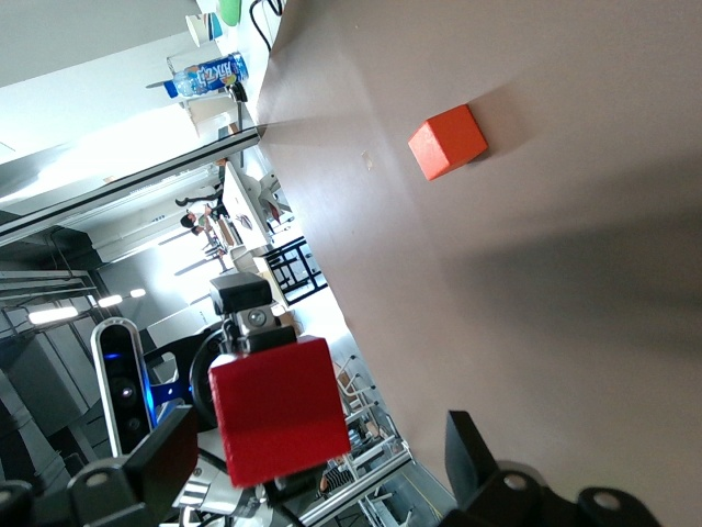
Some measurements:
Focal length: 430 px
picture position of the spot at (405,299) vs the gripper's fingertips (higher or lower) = higher
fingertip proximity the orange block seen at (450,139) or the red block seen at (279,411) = the red block
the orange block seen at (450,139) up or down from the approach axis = up
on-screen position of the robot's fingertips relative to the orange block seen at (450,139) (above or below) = below
